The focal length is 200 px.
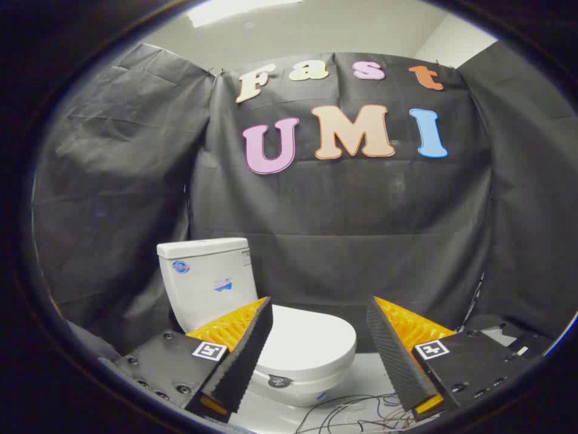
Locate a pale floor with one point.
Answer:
(368, 377)

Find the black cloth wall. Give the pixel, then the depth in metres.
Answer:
[356,241], 0.786 metres

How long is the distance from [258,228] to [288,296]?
0.40m

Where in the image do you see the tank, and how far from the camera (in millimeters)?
(206, 277), 573 millimeters

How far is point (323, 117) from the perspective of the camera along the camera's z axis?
2.548 feet

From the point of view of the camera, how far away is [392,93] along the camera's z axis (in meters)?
0.69

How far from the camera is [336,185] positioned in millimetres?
795

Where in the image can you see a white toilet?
(302, 341)

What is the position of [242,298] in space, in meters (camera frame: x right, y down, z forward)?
(-0.185, 0.337, 0.663)

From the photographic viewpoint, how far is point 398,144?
703mm

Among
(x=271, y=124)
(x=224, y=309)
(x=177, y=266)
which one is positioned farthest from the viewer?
(x=271, y=124)

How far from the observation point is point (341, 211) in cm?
79.8

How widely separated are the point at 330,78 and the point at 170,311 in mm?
1465

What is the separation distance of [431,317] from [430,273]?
0.28 metres

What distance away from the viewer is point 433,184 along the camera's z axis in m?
0.67

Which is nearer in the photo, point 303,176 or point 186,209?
point 303,176

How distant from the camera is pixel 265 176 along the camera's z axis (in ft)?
2.92

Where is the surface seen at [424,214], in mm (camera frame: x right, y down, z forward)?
(570, -16, 694)

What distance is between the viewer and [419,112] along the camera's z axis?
2.144 feet

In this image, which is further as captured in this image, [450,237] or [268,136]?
[268,136]

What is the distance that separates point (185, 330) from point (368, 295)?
775 mm
